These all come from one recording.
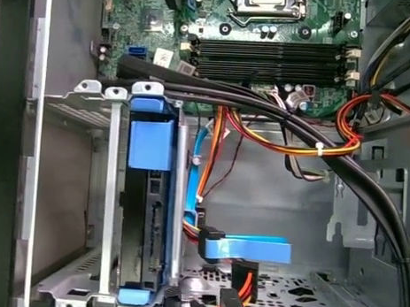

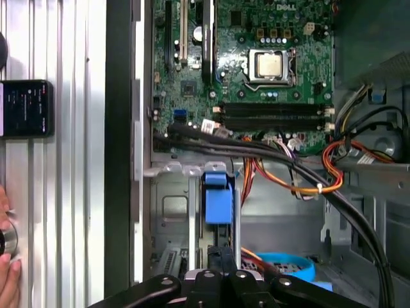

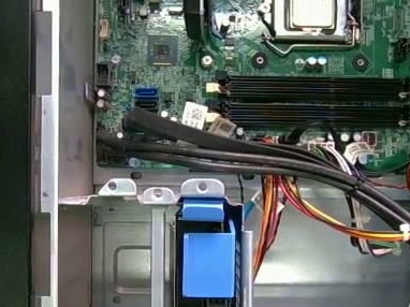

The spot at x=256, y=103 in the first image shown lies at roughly 0.269 meters from the camera.
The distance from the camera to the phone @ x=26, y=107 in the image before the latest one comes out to 0.342 meters.
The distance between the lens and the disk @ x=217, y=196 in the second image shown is 0.201 meters.
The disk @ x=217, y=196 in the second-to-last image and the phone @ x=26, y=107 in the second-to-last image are 0.307 meters apart.
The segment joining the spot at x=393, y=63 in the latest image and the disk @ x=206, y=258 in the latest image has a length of 0.234 meters.
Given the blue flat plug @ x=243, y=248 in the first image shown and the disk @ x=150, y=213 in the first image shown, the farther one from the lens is the disk.
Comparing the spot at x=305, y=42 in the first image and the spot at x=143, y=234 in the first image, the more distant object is the spot at x=305, y=42 in the first image.
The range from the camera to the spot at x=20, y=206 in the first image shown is 0.177 meters.
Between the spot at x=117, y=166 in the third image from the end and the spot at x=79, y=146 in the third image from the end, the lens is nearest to the spot at x=117, y=166 in the third image from the end.
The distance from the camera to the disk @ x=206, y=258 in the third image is 0.168 meters.
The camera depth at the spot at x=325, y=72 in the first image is 0.328 meters.
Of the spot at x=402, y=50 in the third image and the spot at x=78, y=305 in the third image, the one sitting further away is the spot at x=402, y=50 in the third image.
